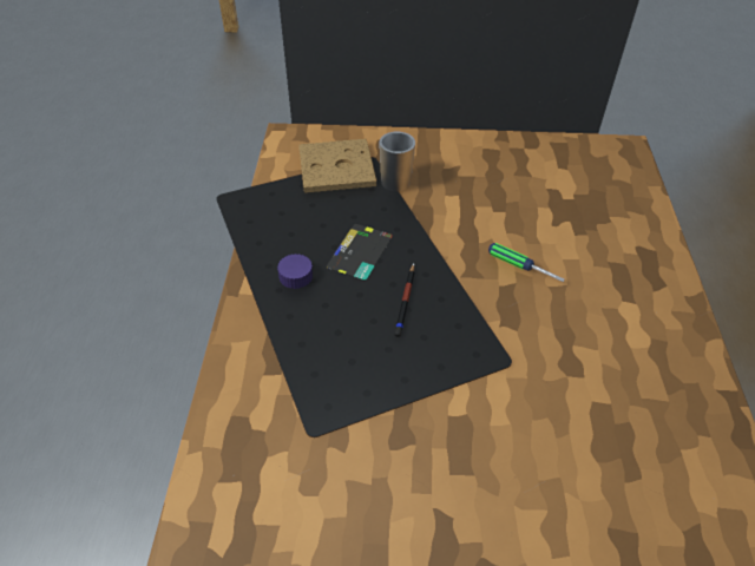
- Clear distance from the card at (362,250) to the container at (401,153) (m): 0.08
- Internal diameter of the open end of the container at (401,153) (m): 0.04
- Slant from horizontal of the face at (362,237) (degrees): 0
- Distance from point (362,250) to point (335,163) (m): 0.17
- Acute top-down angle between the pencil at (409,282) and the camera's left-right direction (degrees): 79
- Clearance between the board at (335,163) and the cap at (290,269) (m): 0.14
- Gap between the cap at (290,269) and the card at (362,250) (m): 0.02
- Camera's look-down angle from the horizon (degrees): 48
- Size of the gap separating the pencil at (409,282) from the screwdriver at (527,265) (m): 0.10
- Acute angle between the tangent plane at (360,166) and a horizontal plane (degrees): 0
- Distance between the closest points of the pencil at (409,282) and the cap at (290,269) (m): 0.11
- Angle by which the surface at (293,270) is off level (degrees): 0
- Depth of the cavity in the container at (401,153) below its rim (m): 0.06
